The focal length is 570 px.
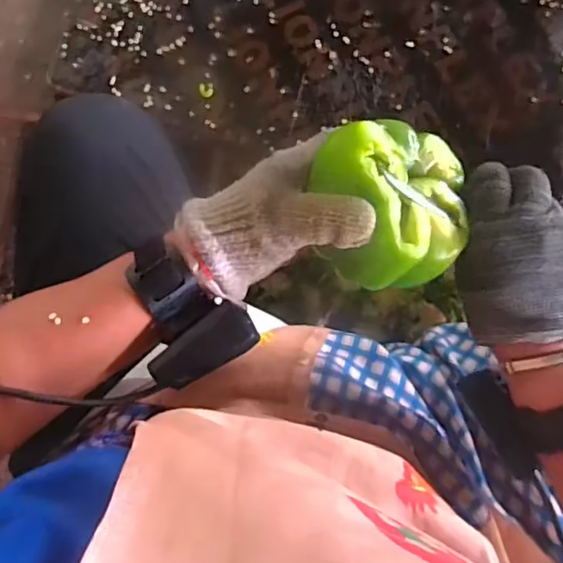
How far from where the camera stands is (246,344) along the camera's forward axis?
0.38 metres

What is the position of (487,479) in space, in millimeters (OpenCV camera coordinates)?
(154, 146, 448)

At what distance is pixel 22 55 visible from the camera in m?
0.58

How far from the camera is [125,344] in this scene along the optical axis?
0.38m

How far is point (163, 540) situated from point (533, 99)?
54.5 cm

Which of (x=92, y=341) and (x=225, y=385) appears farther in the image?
(x=225, y=385)

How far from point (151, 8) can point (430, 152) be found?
0.38 m

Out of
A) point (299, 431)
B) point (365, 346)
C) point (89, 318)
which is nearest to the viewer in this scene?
point (299, 431)

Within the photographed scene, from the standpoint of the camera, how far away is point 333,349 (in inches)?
19.05

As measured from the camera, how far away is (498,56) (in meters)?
0.58

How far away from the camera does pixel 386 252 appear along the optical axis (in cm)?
32.8

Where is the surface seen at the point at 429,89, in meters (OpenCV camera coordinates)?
(0.154, -0.201, 0.579)

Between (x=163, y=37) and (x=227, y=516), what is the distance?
1.655 ft

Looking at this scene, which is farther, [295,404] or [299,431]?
[295,404]

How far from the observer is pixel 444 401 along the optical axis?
0.47m

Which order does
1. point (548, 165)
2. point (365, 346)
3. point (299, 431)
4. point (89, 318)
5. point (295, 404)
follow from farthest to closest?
point (548, 165), point (365, 346), point (295, 404), point (89, 318), point (299, 431)

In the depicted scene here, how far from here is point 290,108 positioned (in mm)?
562

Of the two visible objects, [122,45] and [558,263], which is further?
[122,45]

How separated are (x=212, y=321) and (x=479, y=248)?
175 mm

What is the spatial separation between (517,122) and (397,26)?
15.7 cm

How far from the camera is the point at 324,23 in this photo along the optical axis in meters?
0.57

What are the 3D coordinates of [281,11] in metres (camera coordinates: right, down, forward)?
(-0.001, -0.282, 0.570)

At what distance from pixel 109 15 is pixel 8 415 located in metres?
0.42
